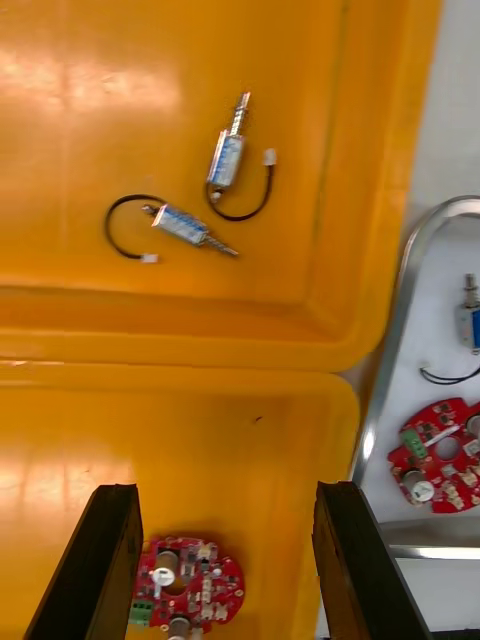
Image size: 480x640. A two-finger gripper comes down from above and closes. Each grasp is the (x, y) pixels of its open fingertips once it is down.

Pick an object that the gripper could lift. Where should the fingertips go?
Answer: [[185, 260], [211, 205]]

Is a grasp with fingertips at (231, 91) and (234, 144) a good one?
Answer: No

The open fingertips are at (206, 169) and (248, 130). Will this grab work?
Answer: No

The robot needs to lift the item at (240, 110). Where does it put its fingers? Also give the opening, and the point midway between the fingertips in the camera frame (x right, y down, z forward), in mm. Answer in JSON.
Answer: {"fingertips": [[197, 141], [256, 159]], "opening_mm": 36, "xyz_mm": [-2, -93, 227]}

